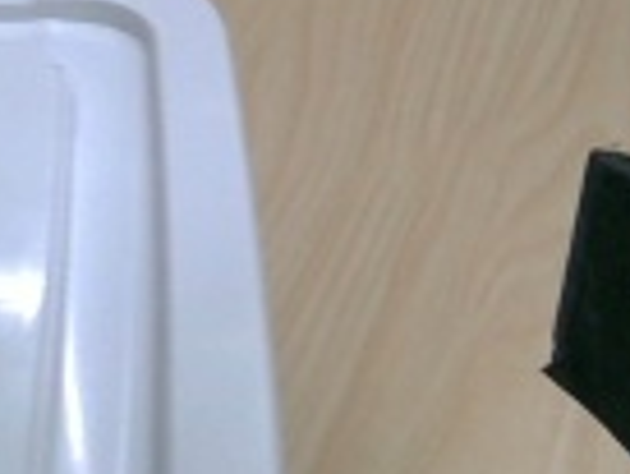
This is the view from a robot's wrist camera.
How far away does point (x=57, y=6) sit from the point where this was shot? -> 22.5 cm
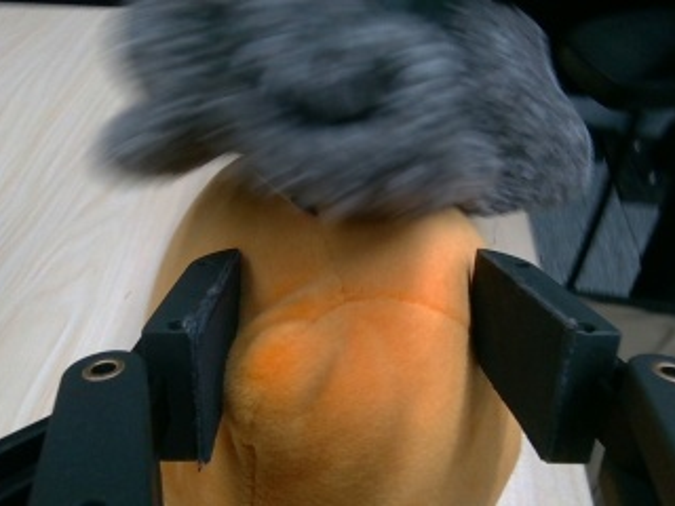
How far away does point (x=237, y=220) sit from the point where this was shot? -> 10.4 cm
